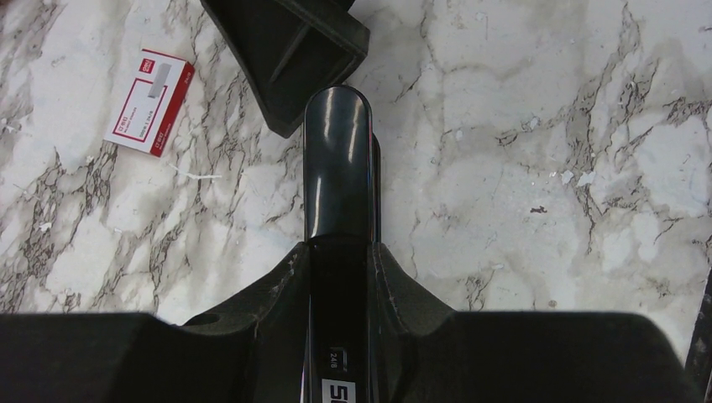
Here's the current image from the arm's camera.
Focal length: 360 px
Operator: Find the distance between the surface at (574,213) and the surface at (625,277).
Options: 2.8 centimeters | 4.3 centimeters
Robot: 4.3 centimeters
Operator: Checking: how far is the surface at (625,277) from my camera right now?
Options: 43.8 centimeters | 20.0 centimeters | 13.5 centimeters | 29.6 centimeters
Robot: 20.0 centimeters
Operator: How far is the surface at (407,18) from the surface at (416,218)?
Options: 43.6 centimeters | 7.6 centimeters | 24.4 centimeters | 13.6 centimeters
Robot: 13.6 centimeters
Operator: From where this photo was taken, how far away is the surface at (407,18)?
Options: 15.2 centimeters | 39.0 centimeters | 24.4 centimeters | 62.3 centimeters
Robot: 24.4 centimeters
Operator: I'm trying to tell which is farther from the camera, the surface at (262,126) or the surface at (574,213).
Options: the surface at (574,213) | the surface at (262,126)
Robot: the surface at (262,126)
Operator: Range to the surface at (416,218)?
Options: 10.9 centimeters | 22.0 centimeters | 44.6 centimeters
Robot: 22.0 centimeters
